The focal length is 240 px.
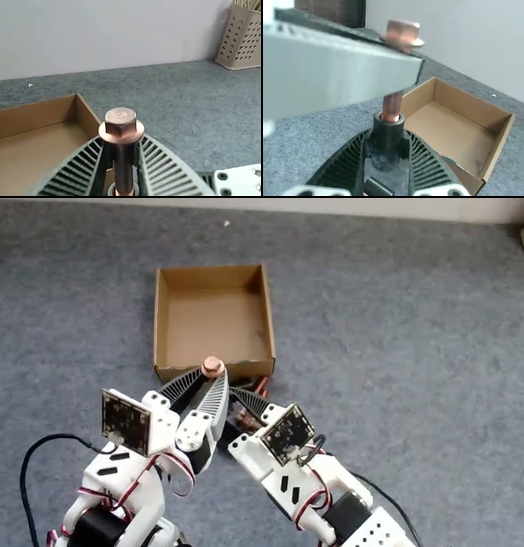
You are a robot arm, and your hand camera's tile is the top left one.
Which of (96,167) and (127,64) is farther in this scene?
(127,64)

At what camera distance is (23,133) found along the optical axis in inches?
14.04

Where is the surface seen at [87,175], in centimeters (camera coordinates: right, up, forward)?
(-1.7, -3.2, 9.7)

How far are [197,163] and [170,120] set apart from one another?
0.332 feet

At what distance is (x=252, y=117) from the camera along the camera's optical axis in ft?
1.54

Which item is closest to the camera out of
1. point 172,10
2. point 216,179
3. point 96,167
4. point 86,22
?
point 96,167

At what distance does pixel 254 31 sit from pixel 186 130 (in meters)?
0.35

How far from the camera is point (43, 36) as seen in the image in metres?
0.46

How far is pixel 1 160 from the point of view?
0.31 m

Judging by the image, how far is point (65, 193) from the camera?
0.283ft

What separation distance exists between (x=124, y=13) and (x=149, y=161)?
44.7cm

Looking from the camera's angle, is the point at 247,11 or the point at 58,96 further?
the point at 247,11

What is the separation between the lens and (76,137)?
36.5 centimetres

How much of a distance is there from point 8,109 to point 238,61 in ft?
1.83

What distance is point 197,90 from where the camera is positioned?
0.54m

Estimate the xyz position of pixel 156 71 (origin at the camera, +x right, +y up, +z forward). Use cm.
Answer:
(6.5, 6.7, 59.2)

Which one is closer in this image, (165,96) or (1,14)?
(1,14)

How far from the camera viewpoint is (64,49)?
0.49 metres

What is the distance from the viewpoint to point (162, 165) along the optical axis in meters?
0.10

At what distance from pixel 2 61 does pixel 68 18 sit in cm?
14.7

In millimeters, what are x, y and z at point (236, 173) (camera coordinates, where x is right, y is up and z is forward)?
(57, -41, 128)

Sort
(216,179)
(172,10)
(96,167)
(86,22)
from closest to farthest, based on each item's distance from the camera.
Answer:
(96,167)
(216,179)
(86,22)
(172,10)
